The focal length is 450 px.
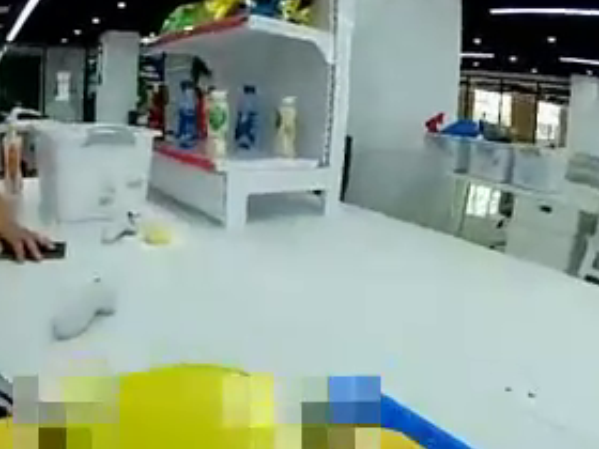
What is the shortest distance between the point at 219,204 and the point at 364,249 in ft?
1.23

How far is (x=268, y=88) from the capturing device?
1.37 metres

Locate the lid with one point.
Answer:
[176, 439]

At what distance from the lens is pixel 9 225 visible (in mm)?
786

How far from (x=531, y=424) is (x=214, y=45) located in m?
1.29

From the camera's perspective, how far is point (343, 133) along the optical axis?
128.4 centimetres

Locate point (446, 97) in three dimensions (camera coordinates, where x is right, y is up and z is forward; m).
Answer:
(1.163, 0.948, 3.274)

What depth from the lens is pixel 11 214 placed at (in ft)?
2.72

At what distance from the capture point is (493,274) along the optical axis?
954mm

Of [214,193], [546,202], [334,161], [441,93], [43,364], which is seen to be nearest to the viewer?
[43,364]

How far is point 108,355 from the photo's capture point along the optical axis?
1.695 ft

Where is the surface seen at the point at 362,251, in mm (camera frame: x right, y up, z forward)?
(149, -62, 1051)

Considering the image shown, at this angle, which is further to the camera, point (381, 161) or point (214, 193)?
point (381, 161)

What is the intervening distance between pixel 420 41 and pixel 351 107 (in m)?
0.74

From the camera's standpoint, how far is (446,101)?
328.7 centimetres

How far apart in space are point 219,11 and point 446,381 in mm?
1114

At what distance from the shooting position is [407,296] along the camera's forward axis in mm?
809

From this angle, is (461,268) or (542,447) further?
(461,268)
